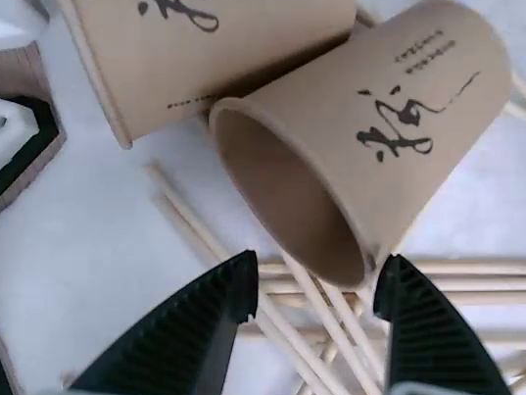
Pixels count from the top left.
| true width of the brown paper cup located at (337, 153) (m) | 0.059 |
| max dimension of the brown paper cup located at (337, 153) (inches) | 4.1 |
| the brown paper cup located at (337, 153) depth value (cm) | 11.8 |
